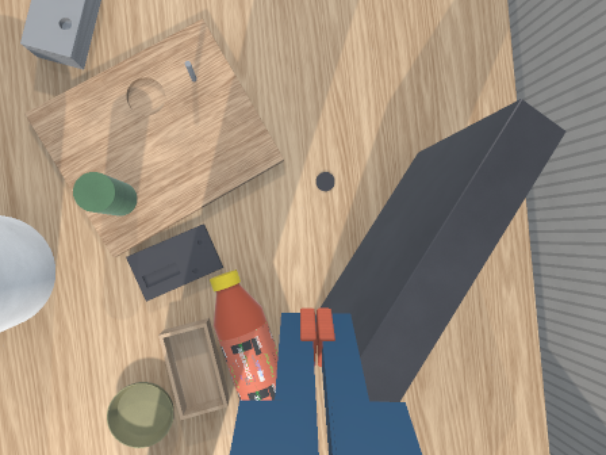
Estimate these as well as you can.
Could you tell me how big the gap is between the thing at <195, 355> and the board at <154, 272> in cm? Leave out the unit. 3.7
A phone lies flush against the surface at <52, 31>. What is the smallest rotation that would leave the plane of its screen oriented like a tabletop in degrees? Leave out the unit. 1
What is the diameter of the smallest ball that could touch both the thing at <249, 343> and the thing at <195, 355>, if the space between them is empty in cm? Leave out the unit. 0.7
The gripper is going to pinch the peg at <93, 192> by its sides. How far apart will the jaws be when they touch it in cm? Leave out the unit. 3.6
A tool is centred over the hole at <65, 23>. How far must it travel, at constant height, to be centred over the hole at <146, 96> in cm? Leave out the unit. 9.6
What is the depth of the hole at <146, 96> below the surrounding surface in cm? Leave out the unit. 0.6
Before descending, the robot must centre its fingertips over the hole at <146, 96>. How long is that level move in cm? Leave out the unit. 23.6
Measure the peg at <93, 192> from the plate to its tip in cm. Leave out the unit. 6.3
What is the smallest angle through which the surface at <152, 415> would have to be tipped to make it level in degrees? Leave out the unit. 0
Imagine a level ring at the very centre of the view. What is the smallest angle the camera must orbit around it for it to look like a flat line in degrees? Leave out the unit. 83
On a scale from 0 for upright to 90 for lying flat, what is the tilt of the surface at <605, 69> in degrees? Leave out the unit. 0
